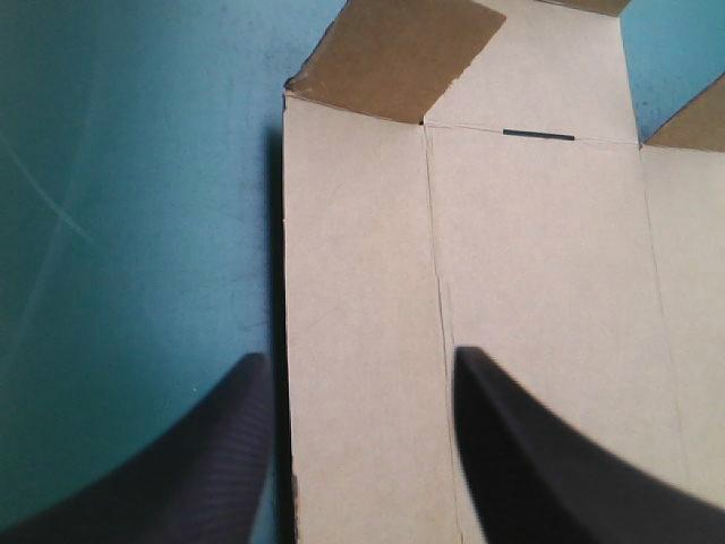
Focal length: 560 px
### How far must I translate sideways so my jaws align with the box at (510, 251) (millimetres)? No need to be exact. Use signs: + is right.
+102

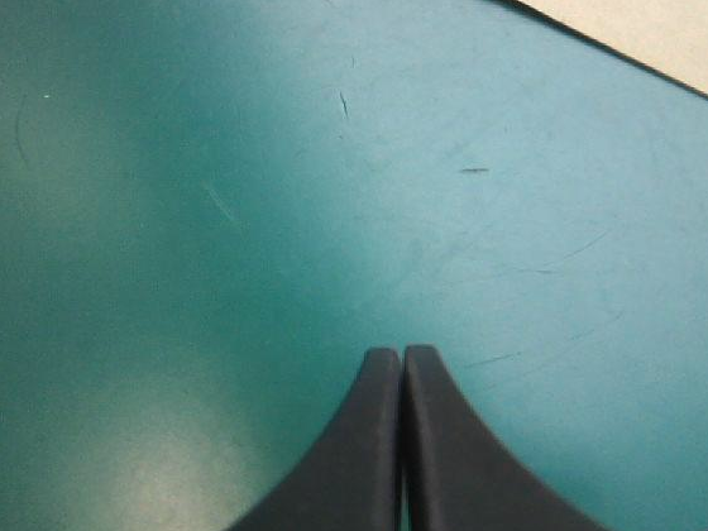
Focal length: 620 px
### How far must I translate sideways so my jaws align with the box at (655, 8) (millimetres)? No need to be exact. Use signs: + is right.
+92

